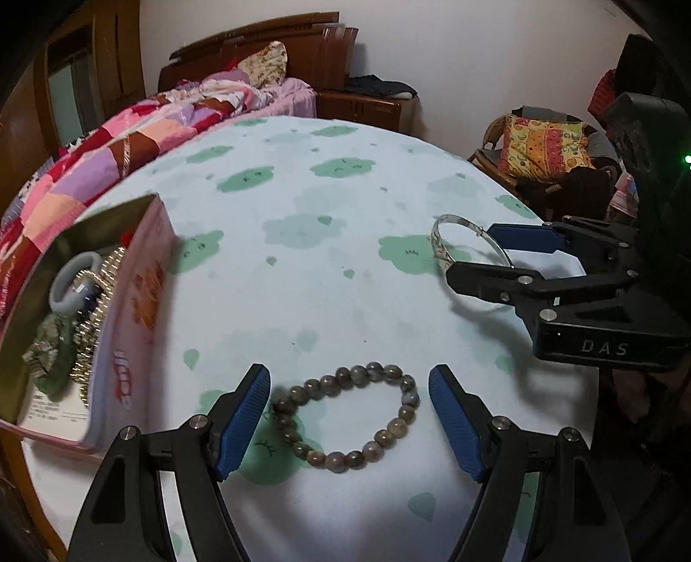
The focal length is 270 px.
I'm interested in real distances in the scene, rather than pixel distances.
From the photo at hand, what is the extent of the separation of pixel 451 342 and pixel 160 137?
1.108 m

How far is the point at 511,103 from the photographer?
1.122 metres

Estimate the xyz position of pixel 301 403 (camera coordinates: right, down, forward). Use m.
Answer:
(-0.023, 0.052, 0.122)

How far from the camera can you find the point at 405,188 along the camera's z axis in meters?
0.247

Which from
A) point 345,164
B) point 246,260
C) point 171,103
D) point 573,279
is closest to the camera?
point 573,279

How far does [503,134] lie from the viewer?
0.862m

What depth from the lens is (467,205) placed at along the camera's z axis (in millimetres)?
231

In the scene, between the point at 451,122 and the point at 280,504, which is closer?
the point at 280,504

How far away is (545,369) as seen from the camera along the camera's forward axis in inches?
5.08

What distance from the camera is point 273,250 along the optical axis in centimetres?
18.9

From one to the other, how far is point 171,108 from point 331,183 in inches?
49.55

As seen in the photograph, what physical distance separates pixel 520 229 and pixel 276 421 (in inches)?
7.52

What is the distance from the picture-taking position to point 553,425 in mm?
107

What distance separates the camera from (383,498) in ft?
0.305

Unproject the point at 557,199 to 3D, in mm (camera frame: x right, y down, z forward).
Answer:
(698, -329, 637)

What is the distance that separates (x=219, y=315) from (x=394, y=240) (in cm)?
13.7

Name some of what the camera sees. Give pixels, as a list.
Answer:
- grey-brown round-bead stretch bracelet (350, 417)

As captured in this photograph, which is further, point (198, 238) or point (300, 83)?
point (300, 83)
